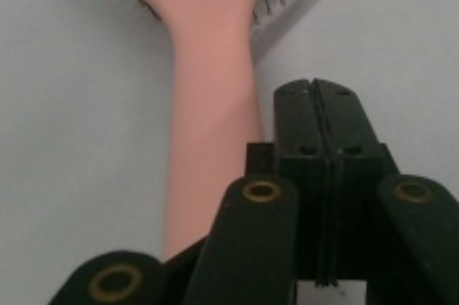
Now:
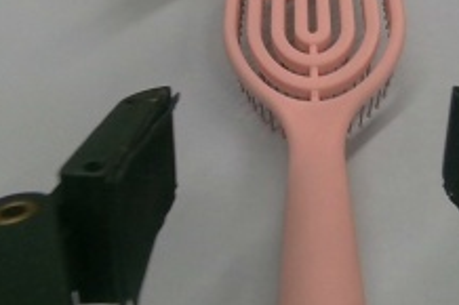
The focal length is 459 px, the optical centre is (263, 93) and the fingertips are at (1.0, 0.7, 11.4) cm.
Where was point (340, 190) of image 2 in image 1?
[242, 99]
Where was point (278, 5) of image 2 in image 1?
out of view
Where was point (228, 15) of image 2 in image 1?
out of view
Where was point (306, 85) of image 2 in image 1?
out of view
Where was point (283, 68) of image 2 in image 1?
out of view
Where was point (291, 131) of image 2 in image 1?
[172, 25]
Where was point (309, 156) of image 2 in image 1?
[196, 58]
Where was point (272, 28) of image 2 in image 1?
out of view
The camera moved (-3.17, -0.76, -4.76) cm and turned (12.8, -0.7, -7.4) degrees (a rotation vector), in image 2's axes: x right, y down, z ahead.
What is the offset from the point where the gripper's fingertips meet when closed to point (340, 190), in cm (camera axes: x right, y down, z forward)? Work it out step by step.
Same point in image 1: (242, 99)
Lens distortion: small
Corrected for the turn = (242, 99) rotated by (-12.8, 0.7, 7.4) degrees = (240, 201)
Shift in x = 240 − 340 = -100 px
Pixels from centre = 240 − 263 = -23 px
Depth = (focal length × move right − pixels from centre × move ahead) ÷ shift = (459 × (-3.17) − (-23) × (-4.76)) ÷ (-100) = (-1455.03 − 109.48) ÷ (-100) = -1564.51 ÷ (-100) = 15.6 cm
Right of the camera = (x − centre x) × depth ÷ focal length = (340 − 263) × 15.6 ÷ 459 = 2.6 cm
Down from the camera = (y − centre y) × depth ÷ focal length = (190 − 93) × 15.6 ÷ 459 = 3.3 cm
From the fingertips = (right, down, depth) − fingertips = (2.6, 3.3, 15.6) − (1.0, 0.7, 11.4) = (1.6, 2.6, 4.2) cm
Between the fingers? no
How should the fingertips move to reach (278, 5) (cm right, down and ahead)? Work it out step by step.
Same point in image 1: out of view, so can't triangulate
Depth by eye ≈ 19.0 cm
Right of the camera = (x − centre x) × depth ÷ focal length = (278 − 263) × 19.0 ÷ 459 = 0.6 cm
Down from the camera = (y − centre y) × depth ÷ focal length = (5 − 93) × 19.0 ÷ 459 = -3.6 cm
From the fingertips = (right, down, depth) − fingertips = (0.6, -3.6, 19.0) − (1.0, 0.7, 11.4) = (-0.4, -4.3, 7.6) cm
Between the fingers? no
